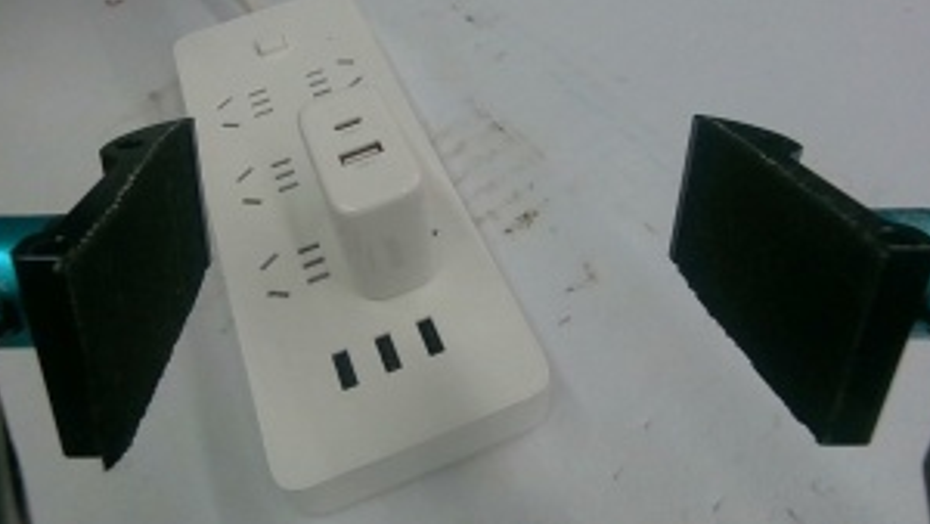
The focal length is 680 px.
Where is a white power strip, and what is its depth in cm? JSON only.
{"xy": [398, 379], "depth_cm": 20.1}
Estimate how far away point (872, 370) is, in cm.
7.7
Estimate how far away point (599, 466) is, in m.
0.206
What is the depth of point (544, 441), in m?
0.213
